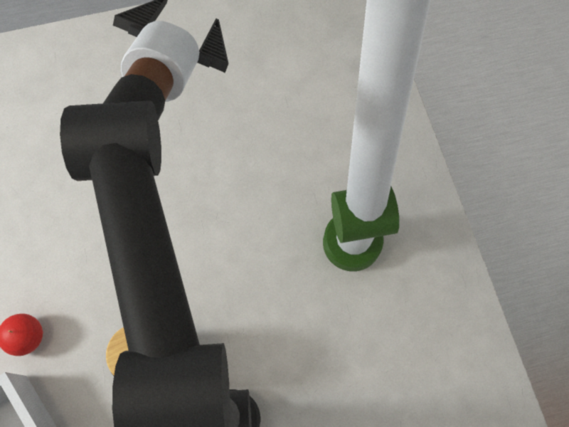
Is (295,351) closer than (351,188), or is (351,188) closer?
(351,188)

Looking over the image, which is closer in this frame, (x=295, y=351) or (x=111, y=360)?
(x=111, y=360)

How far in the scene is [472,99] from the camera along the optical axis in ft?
6.145

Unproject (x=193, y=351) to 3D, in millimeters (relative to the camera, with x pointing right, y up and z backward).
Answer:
(-61, -92, -390)

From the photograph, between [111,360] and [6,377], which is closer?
[111,360]

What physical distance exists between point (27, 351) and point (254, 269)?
362mm

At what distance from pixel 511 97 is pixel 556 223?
0.433 meters

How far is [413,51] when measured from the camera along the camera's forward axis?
0.543m

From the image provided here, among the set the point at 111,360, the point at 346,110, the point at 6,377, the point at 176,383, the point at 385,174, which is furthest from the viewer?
the point at 346,110

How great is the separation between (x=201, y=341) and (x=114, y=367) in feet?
0.572

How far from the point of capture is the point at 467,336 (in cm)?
92.0

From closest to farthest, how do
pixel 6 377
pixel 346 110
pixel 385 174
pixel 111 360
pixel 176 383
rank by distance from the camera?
pixel 176 383 → pixel 385 174 → pixel 111 360 → pixel 6 377 → pixel 346 110

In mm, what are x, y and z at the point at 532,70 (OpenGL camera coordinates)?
(808, 465, -1910)

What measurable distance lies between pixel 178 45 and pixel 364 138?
0.222 m

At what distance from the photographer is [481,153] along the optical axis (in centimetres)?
181.0

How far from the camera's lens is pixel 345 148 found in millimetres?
1025

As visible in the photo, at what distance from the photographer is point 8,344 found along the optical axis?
2.810ft

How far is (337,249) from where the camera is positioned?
928 millimetres

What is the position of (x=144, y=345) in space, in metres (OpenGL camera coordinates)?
(-0.094, -0.088, -0.392)

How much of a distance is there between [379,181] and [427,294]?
1.005ft

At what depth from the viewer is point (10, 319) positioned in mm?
869

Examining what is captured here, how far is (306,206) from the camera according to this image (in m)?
0.989

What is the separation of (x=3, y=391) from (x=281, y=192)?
0.517m
